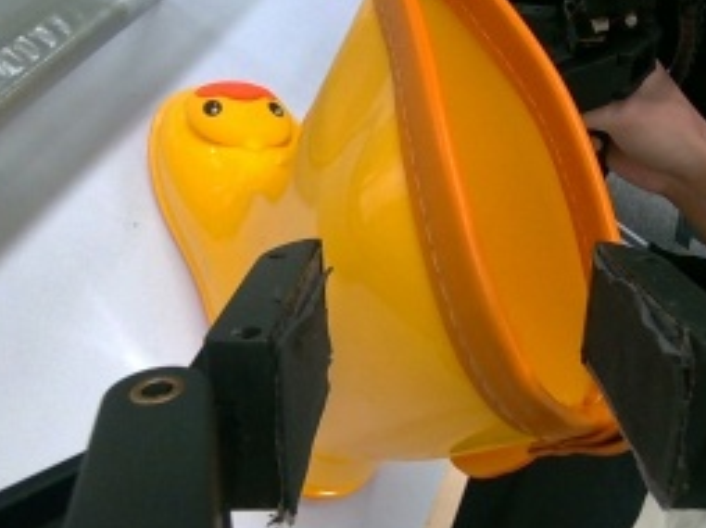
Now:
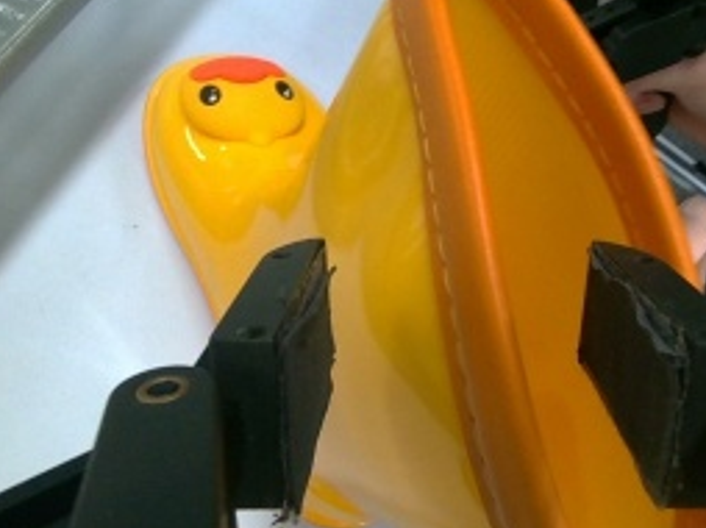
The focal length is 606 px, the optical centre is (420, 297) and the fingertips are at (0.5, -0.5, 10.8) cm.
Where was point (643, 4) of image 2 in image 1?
[577, 54]
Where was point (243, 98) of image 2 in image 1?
[240, 112]
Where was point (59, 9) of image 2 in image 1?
[81, 45]
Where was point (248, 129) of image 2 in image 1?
[244, 136]
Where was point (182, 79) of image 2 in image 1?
[187, 97]
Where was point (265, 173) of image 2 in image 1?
[259, 177]
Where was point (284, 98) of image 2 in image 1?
[276, 115]
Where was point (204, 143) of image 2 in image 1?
[204, 148]
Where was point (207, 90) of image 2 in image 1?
[209, 103]
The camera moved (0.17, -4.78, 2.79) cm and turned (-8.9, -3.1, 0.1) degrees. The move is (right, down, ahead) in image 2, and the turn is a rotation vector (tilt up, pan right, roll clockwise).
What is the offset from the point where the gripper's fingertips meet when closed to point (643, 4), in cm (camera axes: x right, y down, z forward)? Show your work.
Match in image 1: (577, 54)
Lens distortion: small
Corrected for the turn = (577, 54) rotated by (8.9, 3.1, -0.1) degrees = (626, -69)
Shift in y = -69 - 4 = -73 px
Pixels from centre = -69 - 297 = -366 px
Depth = (focal length × move down - pixels from centre × move ahead) / shift = (606 × (-4.78) - (-366) × 2.79) / (-73) = (-2896.68 - (-1021.14)) / (-73) = -1875.54 / (-73) = 25.7 cm
Right of the camera ≈ 9.6 cm
Down from the camera ≈ -12.6 cm
Offset = (right, down, depth) - fingertips = (9.6, -12.6, 25.7) - (0.5, -0.5, 10.8) = (9.1, -12.1, 14.9) cm
Between the fingers? no
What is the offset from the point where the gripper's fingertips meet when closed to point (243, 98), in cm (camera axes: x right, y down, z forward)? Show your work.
Match in image 1: (240, 112)
Lens distortion: small
Corrected for the turn = (240, 112) rotated by (8.9, 3.1, -0.1) degrees = (265, 7)
Shift in y = 7 - 98 = -91 px
Pixels from centre = 7 - 297 = -290 px
Depth = (focal length × move down - pixels from centre × move ahead) / shift = (606 × (-4.78) - (-290) × 2.79) / (-91) = (-2896.68 - (-809.1)) / (-91) = -2087.58 / (-91) = 22.9 cm
Right of the camera = (x - centre x) × depth / focal length = (243 - 420) × 22.9 / 606 = -6.7 cm
Down from the camera = (y - centre y) × depth / focal length = (98 - 297) × 22.9 / 606 = -7.5 cm
Offset = (right, down, depth) - fingertips = (-6.7, -7.5, 22.9) - (0.5, -0.5, 10.8) = (-7.2, -7.0, 12.1) cm
Between the fingers? no
